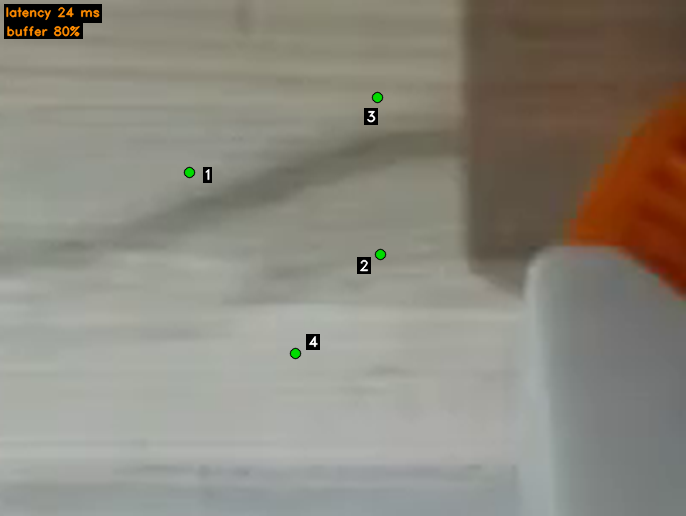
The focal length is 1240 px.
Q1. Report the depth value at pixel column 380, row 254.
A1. 20.1 centimeters

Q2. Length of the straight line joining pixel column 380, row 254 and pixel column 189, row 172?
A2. 3.3 centimeters

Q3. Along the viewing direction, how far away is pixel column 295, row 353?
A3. 21.5 centimeters

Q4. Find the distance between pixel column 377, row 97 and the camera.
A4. 18.6 centimeters

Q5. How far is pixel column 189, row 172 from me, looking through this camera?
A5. 19.6 centimeters

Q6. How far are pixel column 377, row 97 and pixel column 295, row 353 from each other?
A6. 5.1 centimeters

